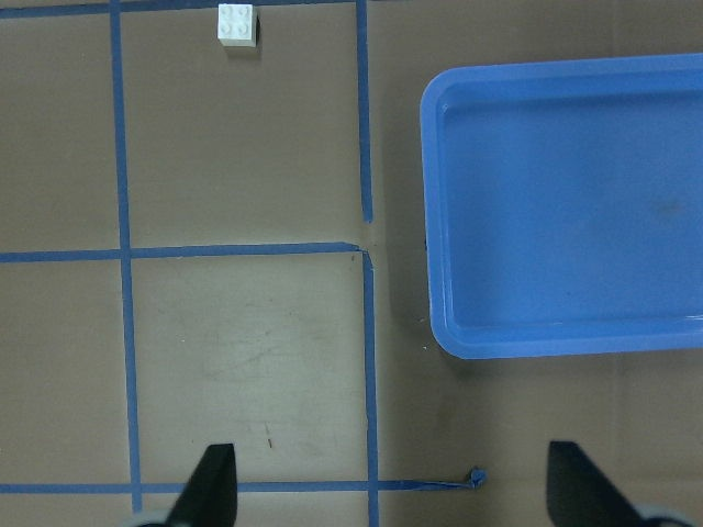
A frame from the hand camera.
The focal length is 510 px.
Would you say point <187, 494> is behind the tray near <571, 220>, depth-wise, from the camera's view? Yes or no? No
